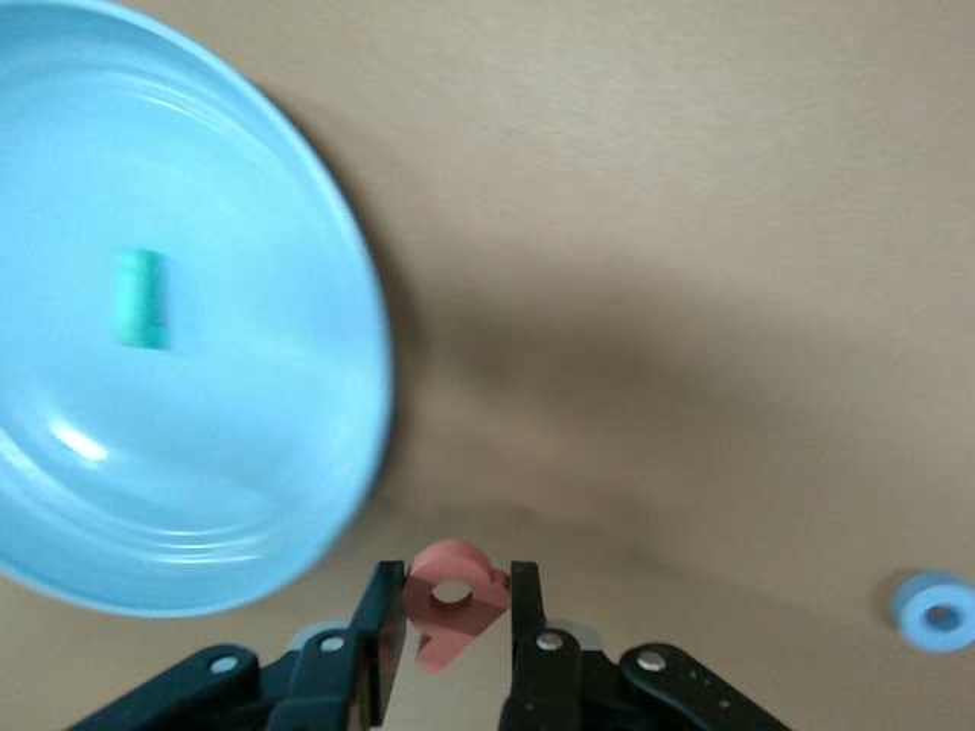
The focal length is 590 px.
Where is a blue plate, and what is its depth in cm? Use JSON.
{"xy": [198, 357], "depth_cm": 20.4}
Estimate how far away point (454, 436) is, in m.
0.20
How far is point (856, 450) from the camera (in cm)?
18.6
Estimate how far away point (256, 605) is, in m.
0.24
